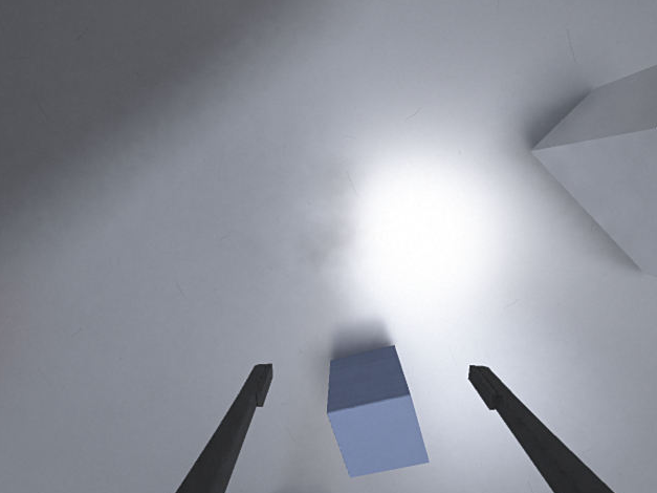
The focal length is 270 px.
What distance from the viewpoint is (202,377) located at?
0.756 feet

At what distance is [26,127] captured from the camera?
19.3cm

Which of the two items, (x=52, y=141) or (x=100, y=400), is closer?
(x=52, y=141)

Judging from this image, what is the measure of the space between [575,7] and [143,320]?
1.187 feet

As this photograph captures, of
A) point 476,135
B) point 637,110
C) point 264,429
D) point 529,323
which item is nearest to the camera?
point 637,110

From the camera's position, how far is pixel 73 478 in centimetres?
26.3

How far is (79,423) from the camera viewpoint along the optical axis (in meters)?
0.248

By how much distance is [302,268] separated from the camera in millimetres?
205

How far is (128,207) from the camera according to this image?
202 millimetres

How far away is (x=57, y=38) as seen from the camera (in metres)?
0.180

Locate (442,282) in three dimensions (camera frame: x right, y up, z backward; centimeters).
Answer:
(8.5, -2.7, -20.2)

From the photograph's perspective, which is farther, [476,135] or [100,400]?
[100,400]

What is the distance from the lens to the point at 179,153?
192mm

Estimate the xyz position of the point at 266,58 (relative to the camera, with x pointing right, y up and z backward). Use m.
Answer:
(-0.039, 0.120, -0.176)

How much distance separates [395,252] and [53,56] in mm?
263

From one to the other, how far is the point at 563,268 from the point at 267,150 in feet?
0.739

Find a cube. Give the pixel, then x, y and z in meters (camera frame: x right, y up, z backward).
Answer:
[373, 413], at (0.028, -0.103, -0.168)

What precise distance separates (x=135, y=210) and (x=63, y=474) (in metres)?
0.275
